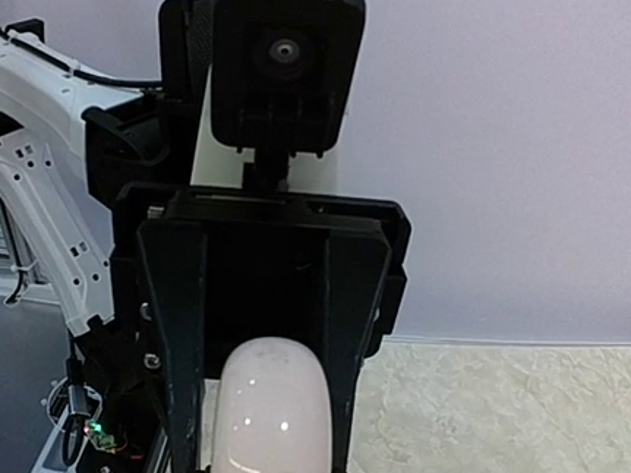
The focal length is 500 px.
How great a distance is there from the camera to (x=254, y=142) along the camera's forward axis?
130 mm

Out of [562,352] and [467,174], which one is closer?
[467,174]

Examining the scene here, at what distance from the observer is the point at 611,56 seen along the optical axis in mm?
486

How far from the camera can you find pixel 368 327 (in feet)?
0.43

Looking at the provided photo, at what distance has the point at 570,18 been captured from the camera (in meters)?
0.47

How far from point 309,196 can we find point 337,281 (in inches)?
1.73

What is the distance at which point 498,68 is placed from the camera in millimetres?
505

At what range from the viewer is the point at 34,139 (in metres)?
0.40

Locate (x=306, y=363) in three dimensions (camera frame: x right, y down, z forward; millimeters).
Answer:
(-1, 22, 87)

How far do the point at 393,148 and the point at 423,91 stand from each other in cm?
7.5

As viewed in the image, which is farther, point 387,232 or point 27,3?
point 27,3

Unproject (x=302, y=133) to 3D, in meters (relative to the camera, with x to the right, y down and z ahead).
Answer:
(-0.003, -0.027, 0.128)

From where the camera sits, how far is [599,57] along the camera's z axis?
48.7 cm

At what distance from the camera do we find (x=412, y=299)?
0.67 metres

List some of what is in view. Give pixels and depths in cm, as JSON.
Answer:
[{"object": "case", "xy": [265, 456], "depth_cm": 7.2}]

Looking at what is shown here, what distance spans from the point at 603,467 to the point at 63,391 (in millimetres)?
628

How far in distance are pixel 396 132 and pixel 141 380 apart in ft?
1.22

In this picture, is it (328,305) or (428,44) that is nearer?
(328,305)
